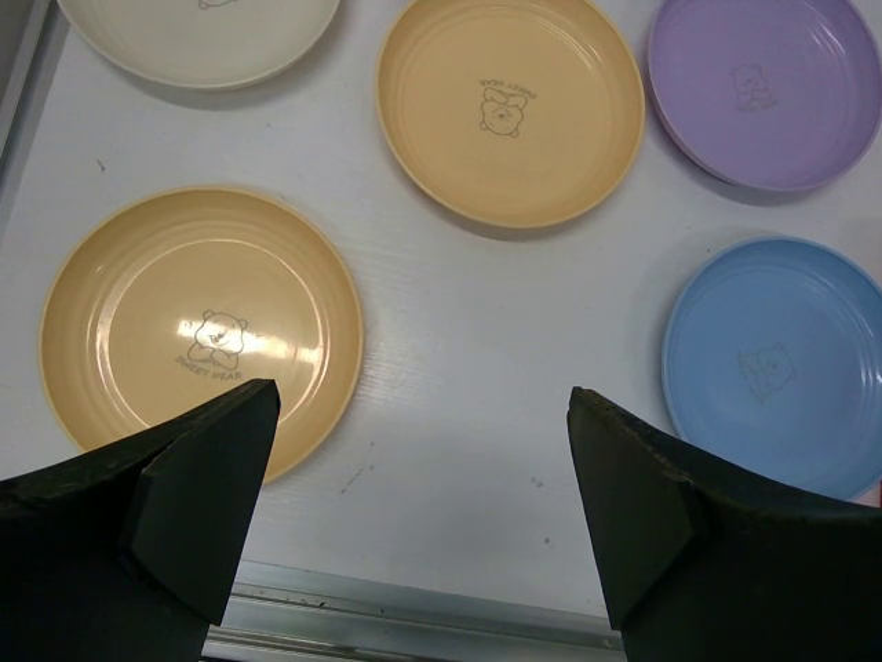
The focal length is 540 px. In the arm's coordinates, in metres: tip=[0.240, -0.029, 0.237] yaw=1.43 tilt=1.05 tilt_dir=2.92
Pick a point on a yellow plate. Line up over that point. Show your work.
Yellow plate: pixel (203, 290)
Where the gripper would land: (387, 412)
Gap right in the image ≈ -0.126 m
Gap up in the image ≈ 0.080 m
Image right, in the arm's axes = (cos(yaw), sin(yaw)) = (cos(1.43), sin(1.43)) = (0.140, 0.990)
Image up, in the arm's axes = (-sin(yaw), cos(yaw)) = (-0.990, 0.140)
Move = gap right × image right + gap up × image up = -0.126 × (0.140, 0.990) + 0.080 × (-0.990, 0.140) = (-0.097, -0.114) m
New position = tip + move = (0.240, -0.029) + (-0.097, -0.114) = (0.143, -0.143) m
Distance to move = √((-0.097)² + (-0.114)²) = 0.150 m
Lined up already (within 0.02 m)? 0.150 ≥ 0.02, so no
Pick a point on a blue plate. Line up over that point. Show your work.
Blue plate: pixel (773, 359)
Where the gripper would land: (387, 412)
Gap right in the image ≈ 0.293 m
Gap up in the image ≈ 0.044 m
Image right, in the arm's axes = (cos(yaw), sin(yaw)) = (cos(1.43), sin(1.43)) = (0.140, 0.990)
Image up, in the arm's axes = (-sin(yaw), cos(yaw)) = (-0.990, 0.140)
Move = gap right × image right + gap up × image up = 0.293 × (0.140, 0.990) + 0.044 × (-0.990, 0.140) = (-0.003, 0.296) m
New position = tip + move = (0.240, -0.029) + (-0.003, 0.296) = (0.237, 0.267) m
Distance to move = √((-0.003)² + 0.296²) = 0.296 m
Lined up already (within 0.02 m)? 0.296 ≥ 0.02, so no
